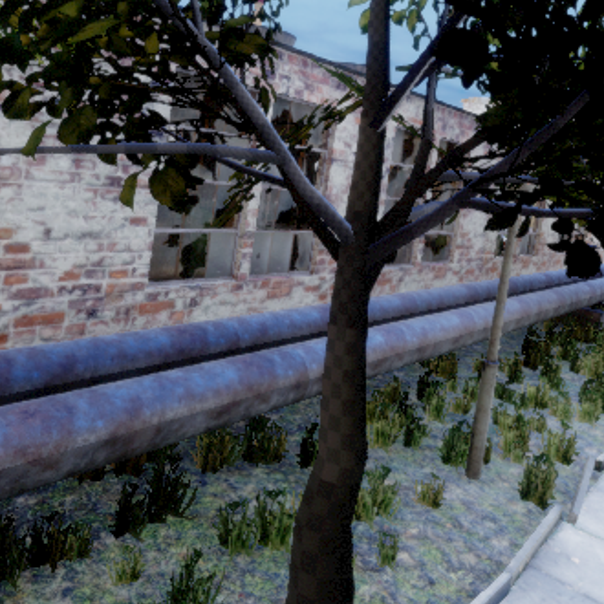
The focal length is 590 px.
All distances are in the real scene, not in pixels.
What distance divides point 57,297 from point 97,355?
237cm

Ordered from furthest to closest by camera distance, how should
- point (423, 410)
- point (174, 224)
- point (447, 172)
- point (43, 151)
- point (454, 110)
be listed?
point (454, 110)
point (174, 224)
point (423, 410)
point (447, 172)
point (43, 151)

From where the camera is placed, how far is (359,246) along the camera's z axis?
366 centimetres

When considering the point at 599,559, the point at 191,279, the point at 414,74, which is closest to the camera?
the point at 414,74

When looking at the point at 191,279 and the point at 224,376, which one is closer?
the point at 224,376

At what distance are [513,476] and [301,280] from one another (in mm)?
5129

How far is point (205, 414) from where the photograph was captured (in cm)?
520

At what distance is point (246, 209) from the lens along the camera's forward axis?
9.51 metres

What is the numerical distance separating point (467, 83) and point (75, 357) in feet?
13.5

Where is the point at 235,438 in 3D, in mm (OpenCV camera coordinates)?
(-679, 1332, 6452)

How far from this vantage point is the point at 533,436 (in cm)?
832

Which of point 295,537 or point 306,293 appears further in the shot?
point 306,293

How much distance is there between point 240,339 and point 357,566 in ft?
8.45

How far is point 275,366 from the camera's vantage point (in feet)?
19.3

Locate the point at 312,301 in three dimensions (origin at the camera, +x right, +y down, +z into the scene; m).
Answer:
(0.20, -0.10, 11.39)

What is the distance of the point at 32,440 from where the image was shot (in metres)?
4.13

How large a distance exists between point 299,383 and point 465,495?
220 centimetres

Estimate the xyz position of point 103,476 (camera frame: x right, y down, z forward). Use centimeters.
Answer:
(-184, 155, 594)

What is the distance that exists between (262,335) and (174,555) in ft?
8.45

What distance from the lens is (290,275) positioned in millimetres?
10883

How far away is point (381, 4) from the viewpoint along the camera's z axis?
345 centimetres

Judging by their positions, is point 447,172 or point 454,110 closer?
point 447,172

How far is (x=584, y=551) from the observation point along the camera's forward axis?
5.95 metres
